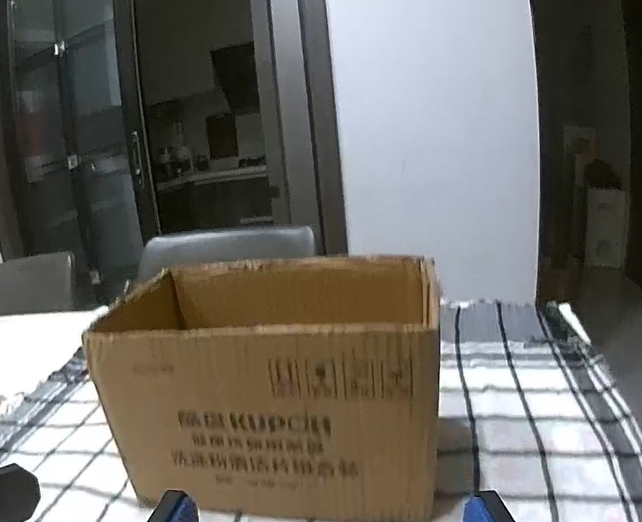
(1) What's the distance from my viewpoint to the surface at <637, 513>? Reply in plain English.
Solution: About 258 mm.
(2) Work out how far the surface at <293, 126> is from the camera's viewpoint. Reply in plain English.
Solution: Maybe 1636 mm.
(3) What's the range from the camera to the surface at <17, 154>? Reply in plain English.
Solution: 1827 mm or so.
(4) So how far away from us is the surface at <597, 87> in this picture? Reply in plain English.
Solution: I'd estimate 2977 mm.
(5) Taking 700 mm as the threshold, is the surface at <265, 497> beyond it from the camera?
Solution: No.
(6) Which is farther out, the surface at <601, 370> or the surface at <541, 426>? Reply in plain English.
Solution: The surface at <601, 370> lies farther out.
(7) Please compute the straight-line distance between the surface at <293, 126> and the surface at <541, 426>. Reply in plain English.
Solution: Close to 1429 mm.
